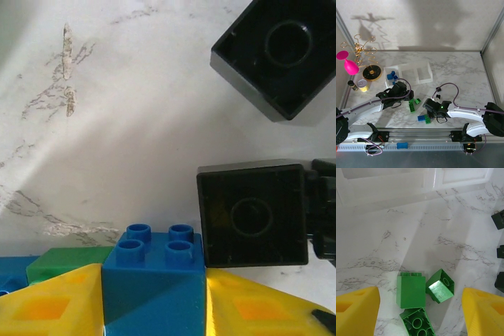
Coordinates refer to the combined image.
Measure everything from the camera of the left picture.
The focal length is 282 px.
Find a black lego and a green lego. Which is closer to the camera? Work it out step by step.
Black lego: at (252, 214), depth ≈ 8.9 cm
Green lego: at (70, 261), depth ≈ 11.1 cm
Compare the depths: 8.9 < 11.1
Answer: black lego
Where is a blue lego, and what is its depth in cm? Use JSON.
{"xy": [154, 275], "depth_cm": 8.4}
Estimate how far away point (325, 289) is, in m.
0.110
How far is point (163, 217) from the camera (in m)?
0.117
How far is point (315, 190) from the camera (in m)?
0.084
